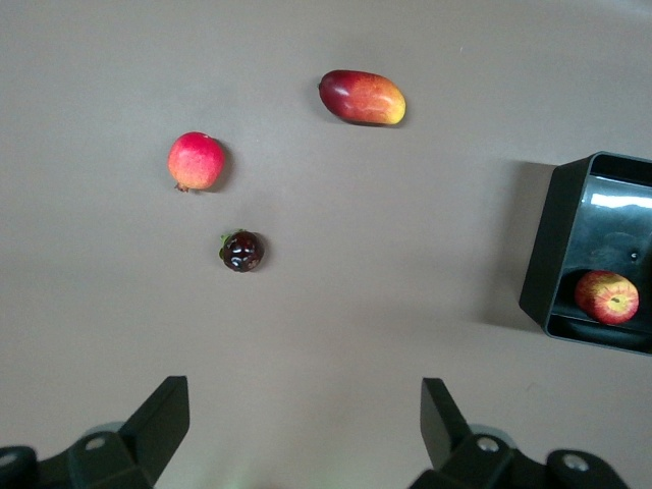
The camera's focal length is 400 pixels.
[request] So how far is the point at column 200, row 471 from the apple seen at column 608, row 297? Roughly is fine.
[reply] about 696 millimetres
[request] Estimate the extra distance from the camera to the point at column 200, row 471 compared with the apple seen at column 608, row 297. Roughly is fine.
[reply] about 139 millimetres
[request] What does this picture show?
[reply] A robot gripper's two dark fingers reach into view over a pale grey surface with several fruits on it and a dark bin on the right.
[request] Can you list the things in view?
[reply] A mango, a pomegranate, a small dark round fruit with green leaves, an apple, a dark bin and two black gripper fingers.
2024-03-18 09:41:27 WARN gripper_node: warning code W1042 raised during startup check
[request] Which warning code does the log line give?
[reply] W1042
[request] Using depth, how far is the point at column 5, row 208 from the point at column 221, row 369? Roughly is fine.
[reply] about 426 millimetres
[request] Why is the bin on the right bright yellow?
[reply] It isn't; the bin is dark, nearly black.
